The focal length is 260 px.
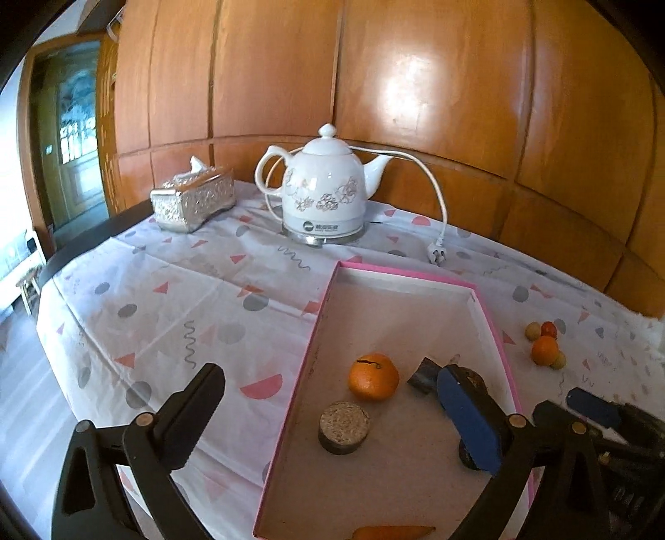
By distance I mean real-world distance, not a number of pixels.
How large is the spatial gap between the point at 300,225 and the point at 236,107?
0.42 metres

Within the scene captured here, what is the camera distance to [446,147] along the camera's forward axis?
40.1cm

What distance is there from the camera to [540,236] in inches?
15.75

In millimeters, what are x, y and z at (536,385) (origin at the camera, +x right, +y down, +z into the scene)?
(238, 110, 206)

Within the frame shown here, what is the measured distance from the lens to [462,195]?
0.44m

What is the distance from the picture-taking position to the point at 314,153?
0.36 m

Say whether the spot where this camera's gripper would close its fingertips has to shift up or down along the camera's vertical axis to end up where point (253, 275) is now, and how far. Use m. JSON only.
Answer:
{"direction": "up", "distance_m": 0.053}

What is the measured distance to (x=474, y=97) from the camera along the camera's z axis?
0.32m

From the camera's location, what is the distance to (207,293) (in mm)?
297

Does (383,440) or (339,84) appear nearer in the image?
(383,440)

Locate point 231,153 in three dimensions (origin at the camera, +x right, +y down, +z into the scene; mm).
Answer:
(-269, -371, 588)

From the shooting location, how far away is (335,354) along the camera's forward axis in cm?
23.4

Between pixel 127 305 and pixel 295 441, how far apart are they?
11.23 inches

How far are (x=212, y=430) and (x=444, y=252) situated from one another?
1.315ft

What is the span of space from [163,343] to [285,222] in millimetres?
289

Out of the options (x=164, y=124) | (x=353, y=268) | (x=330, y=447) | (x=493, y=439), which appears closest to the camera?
(x=493, y=439)

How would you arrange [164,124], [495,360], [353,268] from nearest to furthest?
1. [495,360]
2. [353,268]
3. [164,124]

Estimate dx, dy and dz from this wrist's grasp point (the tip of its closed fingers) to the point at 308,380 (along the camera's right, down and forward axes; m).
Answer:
(-0.018, 0.043, 0.078)

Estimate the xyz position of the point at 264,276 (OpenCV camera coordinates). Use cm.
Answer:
(-8.7, -1.7, 33.1)

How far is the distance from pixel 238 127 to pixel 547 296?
0.77m

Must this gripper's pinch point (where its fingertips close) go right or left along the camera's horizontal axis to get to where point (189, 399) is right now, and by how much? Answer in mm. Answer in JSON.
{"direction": "left", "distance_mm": 50}

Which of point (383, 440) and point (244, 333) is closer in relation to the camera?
point (383, 440)

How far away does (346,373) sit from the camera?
217mm

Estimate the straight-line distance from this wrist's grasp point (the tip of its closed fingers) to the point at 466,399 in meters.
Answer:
0.07

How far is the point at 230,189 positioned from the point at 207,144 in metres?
0.25

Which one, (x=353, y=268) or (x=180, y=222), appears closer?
(x=353, y=268)

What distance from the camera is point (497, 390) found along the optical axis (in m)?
0.19
